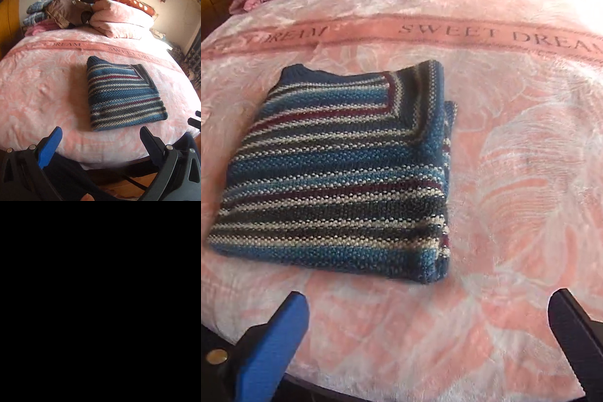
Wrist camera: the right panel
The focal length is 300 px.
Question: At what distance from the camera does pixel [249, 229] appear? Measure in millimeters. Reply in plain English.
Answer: Relative to the camera, pixel [249, 229] sits at a depth of 266 mm.

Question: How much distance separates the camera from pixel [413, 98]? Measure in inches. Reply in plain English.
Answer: The distance between the lens and pixel [413, 98] is 11.2 in.

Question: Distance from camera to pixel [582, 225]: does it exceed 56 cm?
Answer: no

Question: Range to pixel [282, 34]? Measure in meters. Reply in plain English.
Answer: From the viewpoint of this photo, pixel [282, 34] is 0.582 m away.

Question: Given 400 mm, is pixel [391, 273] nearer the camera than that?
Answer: yes

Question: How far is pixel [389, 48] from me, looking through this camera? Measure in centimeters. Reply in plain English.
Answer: The camera sees pixel [389, 48] at a depth of 45.6 cm.

